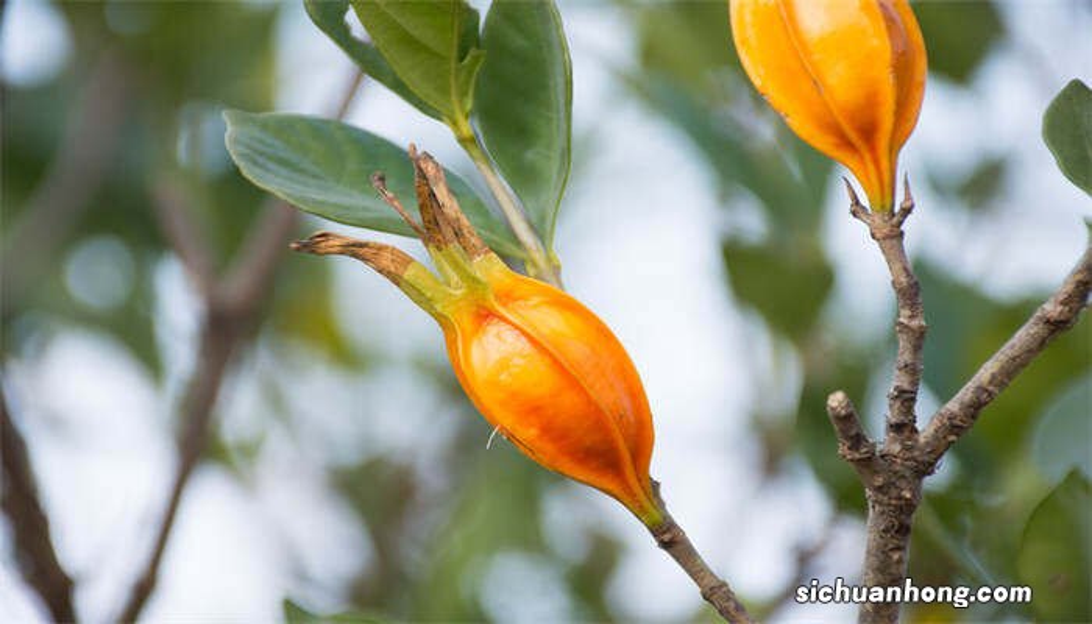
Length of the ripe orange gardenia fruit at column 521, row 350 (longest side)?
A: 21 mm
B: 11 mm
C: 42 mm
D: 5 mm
C
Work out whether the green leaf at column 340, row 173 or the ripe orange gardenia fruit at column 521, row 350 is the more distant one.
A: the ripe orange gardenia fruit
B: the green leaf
B
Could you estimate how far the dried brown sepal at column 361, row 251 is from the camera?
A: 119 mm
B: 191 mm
B
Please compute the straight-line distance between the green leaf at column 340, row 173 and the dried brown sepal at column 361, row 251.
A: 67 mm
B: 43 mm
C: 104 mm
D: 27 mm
D
